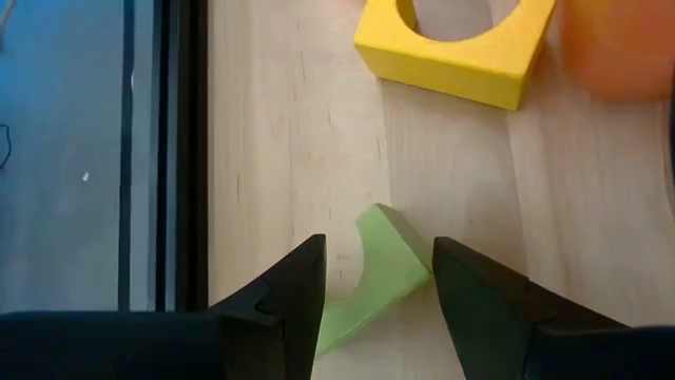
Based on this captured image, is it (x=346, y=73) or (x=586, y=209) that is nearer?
(x=586, y=209)

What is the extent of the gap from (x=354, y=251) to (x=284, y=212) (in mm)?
40

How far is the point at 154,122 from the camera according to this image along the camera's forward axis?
17.8cm

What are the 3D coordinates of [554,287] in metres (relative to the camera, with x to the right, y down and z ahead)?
(0.074, 0.032, 0.117)

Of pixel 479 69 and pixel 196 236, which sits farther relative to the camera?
pixel 196 236

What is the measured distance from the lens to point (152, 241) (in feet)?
0.559

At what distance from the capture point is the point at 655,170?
0.109m

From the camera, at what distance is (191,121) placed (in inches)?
7.23

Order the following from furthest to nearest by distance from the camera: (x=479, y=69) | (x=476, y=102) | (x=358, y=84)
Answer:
(x=358, y=84) > (x=476, y=102) > (x=479, y=69)

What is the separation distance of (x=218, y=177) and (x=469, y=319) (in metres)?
0.143

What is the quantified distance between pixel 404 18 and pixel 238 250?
12.7cm

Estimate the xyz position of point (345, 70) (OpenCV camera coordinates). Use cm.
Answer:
(0.2, -5.7, 15.8)

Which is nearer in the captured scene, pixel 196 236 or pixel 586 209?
pixel 586 209

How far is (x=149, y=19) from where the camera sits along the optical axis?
0.641 feet

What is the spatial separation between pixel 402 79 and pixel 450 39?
0.027 m

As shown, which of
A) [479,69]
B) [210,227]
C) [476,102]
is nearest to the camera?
[479,69]

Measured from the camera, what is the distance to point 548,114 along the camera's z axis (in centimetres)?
12.3

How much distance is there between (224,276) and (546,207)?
5.75 inches

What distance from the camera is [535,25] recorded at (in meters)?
0.102

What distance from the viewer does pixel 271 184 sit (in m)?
0.166

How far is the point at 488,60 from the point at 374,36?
4.0 centimetres

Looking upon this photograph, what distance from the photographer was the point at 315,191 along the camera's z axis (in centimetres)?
15.7

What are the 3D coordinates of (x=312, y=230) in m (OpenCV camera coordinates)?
(-0.013, 0.017, 0.155)
